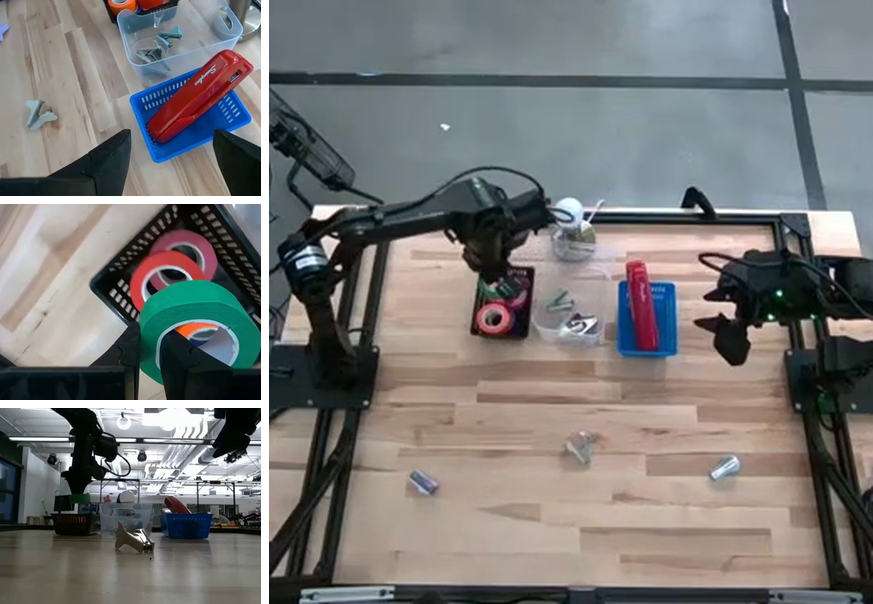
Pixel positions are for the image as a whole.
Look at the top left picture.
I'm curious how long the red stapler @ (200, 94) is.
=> 0.163 meters
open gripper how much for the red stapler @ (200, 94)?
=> 0.049 meters
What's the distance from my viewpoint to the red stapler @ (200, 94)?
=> 0.242 meters
